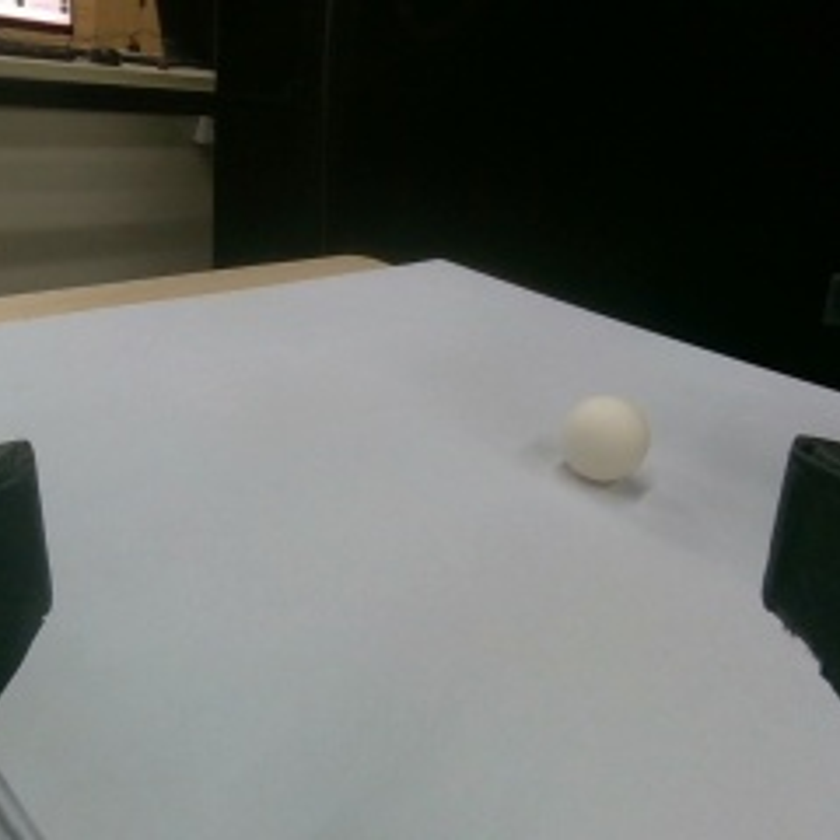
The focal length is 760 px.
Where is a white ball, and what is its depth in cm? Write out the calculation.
Position in the image: (603, 432)
Opposite edges: (565, 439), (649, 439)
Span in the image = 649 - 565 = 84 px
Actual span ≈ 3.7 cm
Depth = focal length * actual span / span in the image = 760 * 3.7 / 84 = 33.5 cm
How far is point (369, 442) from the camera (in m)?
0.36
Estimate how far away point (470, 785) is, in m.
0.20
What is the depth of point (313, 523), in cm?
29.9
